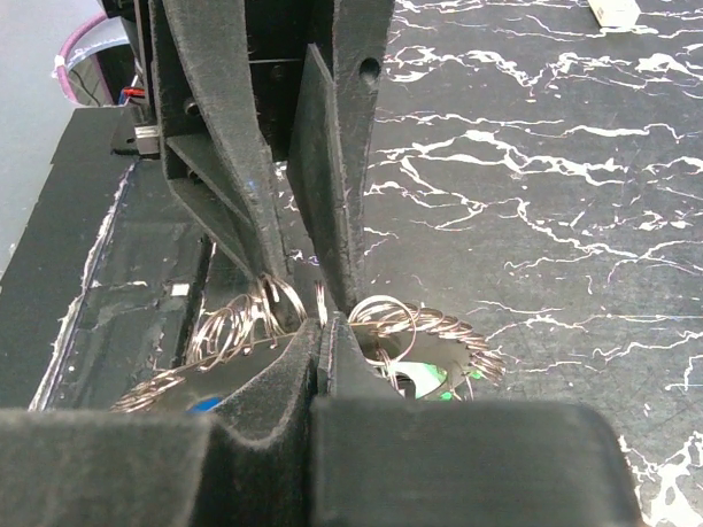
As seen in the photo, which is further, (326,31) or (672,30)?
(672,30)

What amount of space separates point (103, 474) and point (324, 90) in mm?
139

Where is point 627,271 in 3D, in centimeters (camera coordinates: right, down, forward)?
(17.0, 0.5, 30.4)

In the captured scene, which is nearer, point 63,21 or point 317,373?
point 317,373

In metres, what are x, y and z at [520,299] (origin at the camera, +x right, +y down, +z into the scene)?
(0.100, 0.021, 0.293)

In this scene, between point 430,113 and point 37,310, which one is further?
point 430,113

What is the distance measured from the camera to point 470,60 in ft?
1.419

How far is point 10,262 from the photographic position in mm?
310

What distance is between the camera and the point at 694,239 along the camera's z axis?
0.319 meters

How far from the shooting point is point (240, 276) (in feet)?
0.994

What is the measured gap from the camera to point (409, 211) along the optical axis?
33.3 cm

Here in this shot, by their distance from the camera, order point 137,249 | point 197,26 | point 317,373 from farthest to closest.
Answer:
point 137,249 → point 197,26 → point 317,373

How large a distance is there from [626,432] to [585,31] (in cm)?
37.3

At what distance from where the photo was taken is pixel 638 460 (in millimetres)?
240

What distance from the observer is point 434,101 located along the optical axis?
40.0 cm

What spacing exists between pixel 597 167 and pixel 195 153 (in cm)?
29.7

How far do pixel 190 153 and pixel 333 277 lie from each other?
65 mm

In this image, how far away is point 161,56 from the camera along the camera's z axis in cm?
14.8

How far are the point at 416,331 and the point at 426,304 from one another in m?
0.129

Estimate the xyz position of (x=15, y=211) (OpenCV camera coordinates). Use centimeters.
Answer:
(-22.8, -3.5, 33.5)

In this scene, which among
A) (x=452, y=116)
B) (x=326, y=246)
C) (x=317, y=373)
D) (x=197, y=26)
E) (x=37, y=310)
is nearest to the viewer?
(x=317, y=373)

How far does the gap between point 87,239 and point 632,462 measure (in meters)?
0.337

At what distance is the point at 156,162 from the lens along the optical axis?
36.3 centimetres
